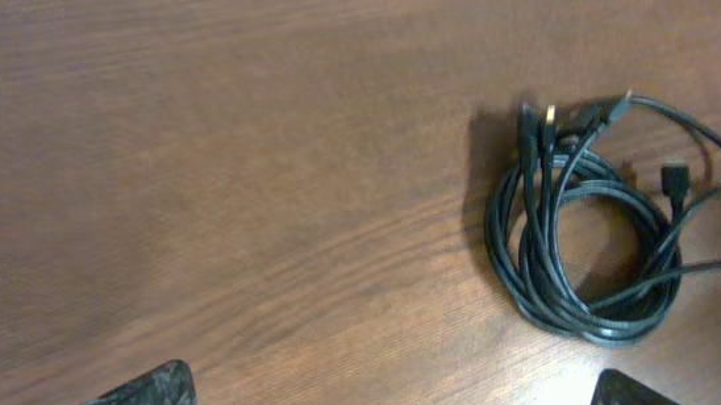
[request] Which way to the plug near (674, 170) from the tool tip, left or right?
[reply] right
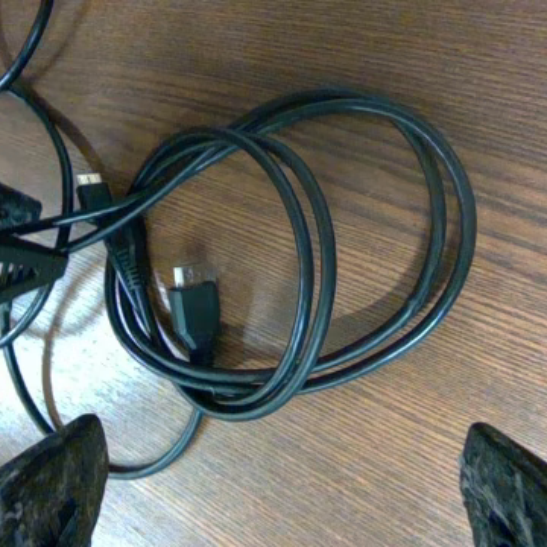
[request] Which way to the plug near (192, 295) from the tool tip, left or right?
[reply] left
